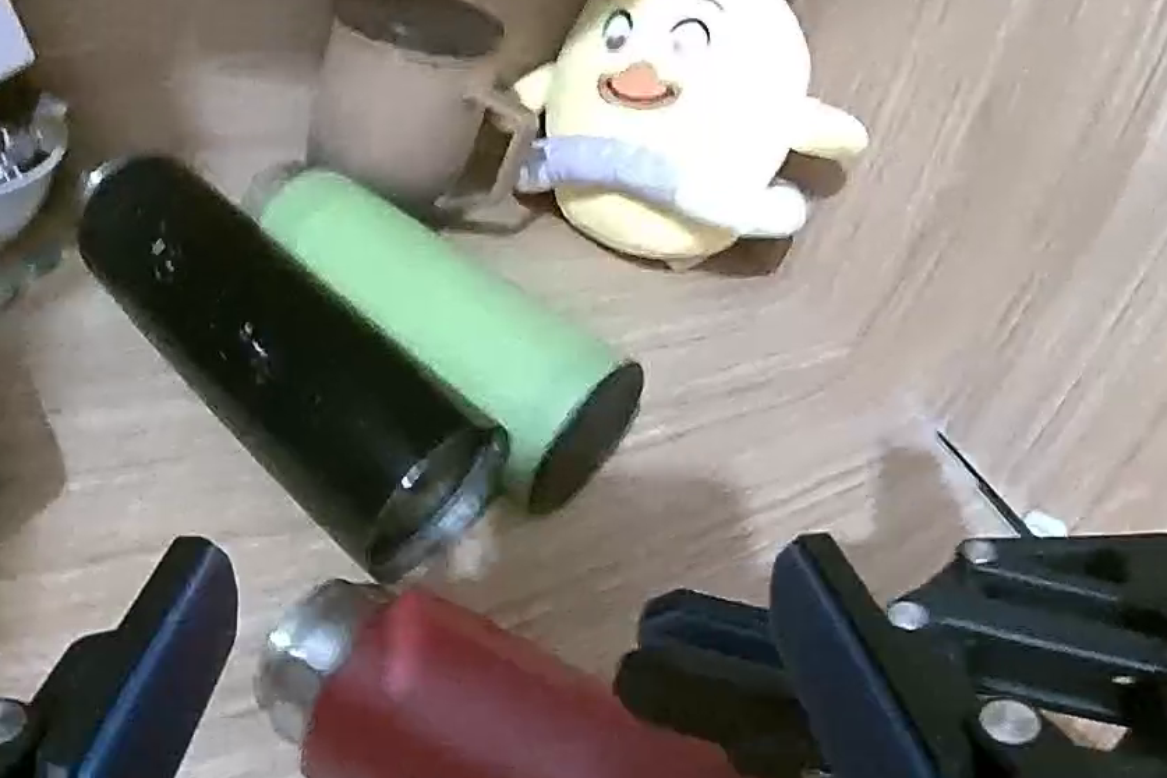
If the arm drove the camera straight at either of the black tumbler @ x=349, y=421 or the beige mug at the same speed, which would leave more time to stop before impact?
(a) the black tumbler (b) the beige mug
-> (b)
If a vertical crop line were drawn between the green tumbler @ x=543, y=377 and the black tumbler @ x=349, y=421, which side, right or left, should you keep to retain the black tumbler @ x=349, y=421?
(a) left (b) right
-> (a)
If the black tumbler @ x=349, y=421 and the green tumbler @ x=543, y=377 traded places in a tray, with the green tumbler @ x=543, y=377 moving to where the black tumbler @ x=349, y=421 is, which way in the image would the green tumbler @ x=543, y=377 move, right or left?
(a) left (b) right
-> (a)
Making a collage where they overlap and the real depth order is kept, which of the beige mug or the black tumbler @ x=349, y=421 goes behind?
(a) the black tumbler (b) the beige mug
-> (b)
